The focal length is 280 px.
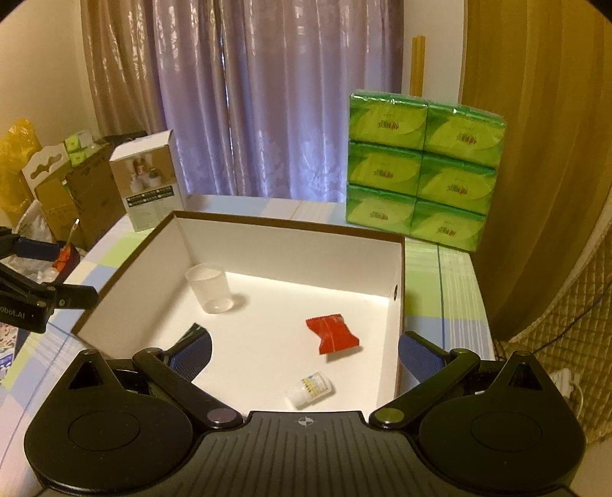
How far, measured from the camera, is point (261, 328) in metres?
0.375

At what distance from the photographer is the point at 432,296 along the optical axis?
402mm

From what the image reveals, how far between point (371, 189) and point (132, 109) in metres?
1.468

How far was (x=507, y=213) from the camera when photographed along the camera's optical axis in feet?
1.662

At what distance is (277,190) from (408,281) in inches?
37.13

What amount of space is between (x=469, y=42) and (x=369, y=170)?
30.9cm

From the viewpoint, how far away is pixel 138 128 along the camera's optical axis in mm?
1272

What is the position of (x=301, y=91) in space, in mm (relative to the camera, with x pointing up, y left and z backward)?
(655, 14, -952)

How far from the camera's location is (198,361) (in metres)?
0.106

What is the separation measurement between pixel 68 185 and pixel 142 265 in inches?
34.32

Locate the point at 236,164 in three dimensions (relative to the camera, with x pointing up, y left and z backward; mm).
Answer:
(456, 317, -1233)

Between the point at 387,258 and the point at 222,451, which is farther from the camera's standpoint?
the point at 387,258

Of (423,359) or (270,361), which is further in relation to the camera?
(270,361)

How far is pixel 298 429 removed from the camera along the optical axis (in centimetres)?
5.3

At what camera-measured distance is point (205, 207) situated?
60.9cm

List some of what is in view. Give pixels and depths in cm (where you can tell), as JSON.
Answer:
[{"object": "dark green tube", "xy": [193, 332]}, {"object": "red snack packet", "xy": [331, 333], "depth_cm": 33.6}, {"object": "clear plastic cup", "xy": [209, 288]}, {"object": "small white bottle", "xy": [311, 388], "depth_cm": 28.6}]

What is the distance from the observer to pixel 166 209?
556mm

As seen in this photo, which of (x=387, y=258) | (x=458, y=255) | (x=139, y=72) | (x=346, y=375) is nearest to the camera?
(x=346, y=375)
